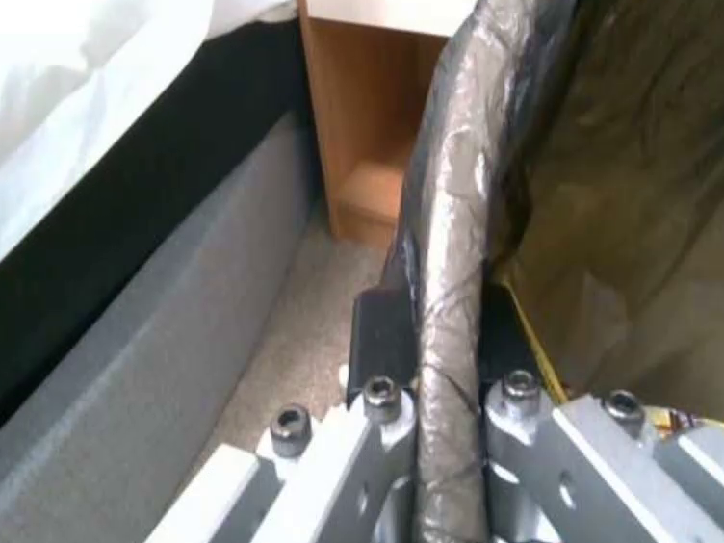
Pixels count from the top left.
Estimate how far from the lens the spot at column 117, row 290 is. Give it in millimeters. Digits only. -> 456
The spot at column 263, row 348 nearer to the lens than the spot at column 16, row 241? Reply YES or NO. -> NO.
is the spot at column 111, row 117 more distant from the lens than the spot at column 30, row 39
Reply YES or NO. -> YES.
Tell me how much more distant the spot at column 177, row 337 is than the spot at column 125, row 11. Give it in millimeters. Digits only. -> 160
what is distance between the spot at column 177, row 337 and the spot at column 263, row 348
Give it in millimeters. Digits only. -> 158
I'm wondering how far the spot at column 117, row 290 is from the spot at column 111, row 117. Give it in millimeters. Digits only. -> 149
